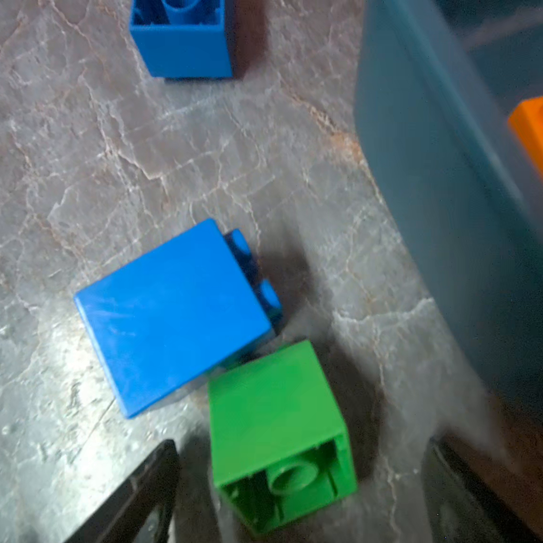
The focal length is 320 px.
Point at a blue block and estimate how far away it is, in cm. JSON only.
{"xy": [171, 312], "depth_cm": 7.8}
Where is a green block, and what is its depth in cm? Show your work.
Position in the image: (279, 425)
Opposite edges: (211, 468), (340, 411)
Size in pixels = √((340 - 211)² + (468 - 411)²) = 141 px
True size ≈ 3.2 cm
Depth = focal length × true size / size in pixels = 320 × 3.2 / 141 = 7.3 cm
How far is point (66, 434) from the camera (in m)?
0.100
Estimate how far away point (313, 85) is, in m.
0.131
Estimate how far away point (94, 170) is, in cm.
12.1
